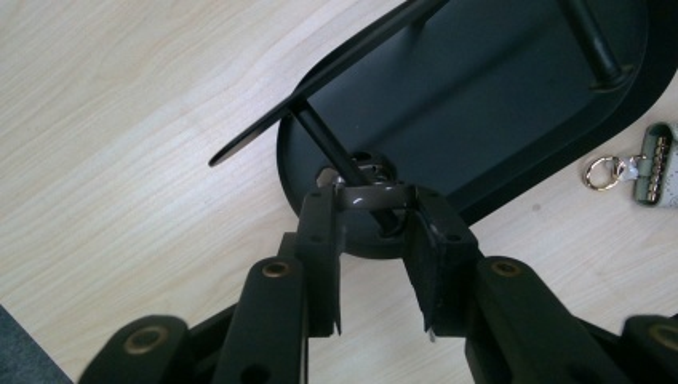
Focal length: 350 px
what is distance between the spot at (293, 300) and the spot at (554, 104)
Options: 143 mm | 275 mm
275 mm
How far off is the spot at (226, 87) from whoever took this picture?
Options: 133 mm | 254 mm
254 mm
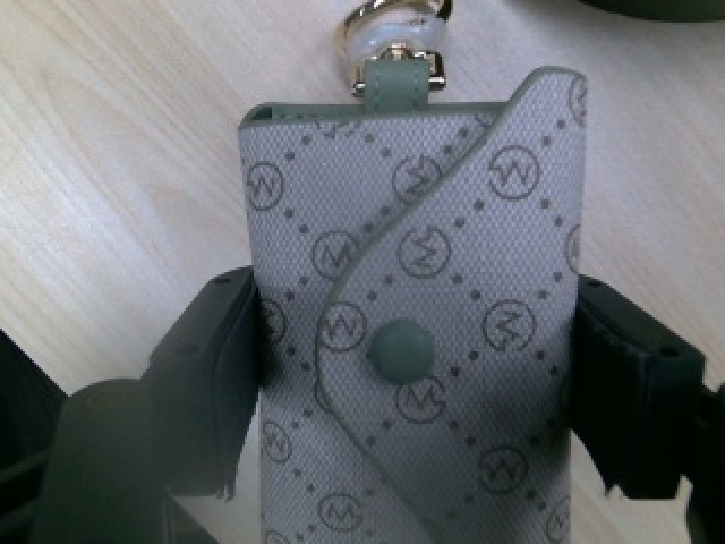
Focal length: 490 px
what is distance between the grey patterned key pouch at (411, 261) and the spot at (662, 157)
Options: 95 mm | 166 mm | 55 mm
95 mm
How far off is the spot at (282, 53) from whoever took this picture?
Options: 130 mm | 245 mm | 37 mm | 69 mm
130 mm
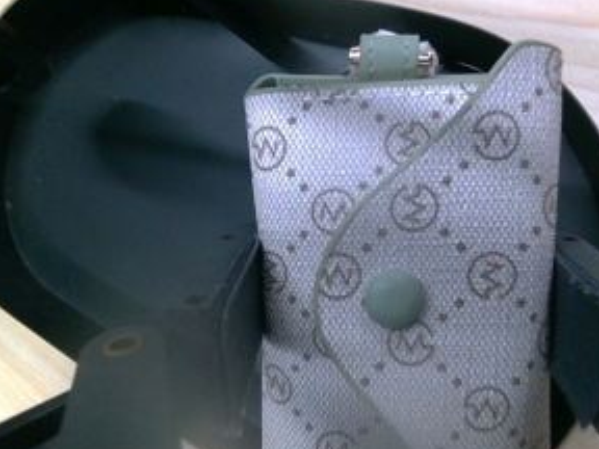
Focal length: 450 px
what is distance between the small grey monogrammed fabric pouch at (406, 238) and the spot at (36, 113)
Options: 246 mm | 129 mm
246 mm
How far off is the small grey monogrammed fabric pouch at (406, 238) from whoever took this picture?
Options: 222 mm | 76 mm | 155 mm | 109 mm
76 mm
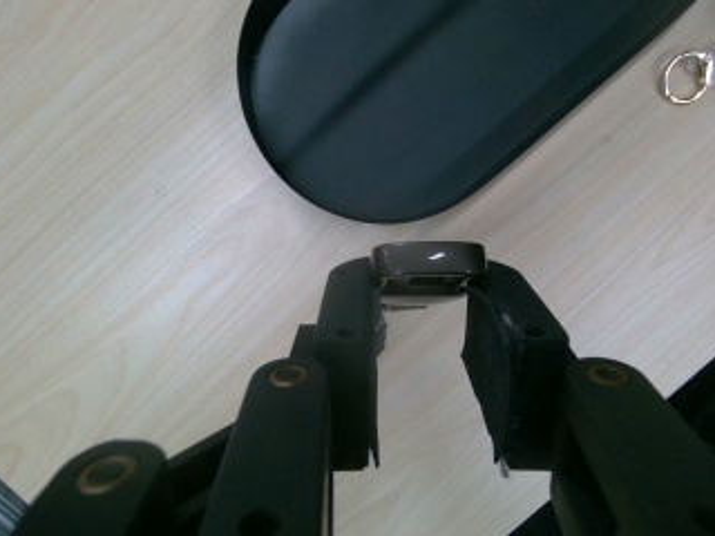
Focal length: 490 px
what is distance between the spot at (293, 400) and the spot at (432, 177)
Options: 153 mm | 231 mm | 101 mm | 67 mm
231 mm
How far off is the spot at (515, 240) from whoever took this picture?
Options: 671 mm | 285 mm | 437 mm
285 mm
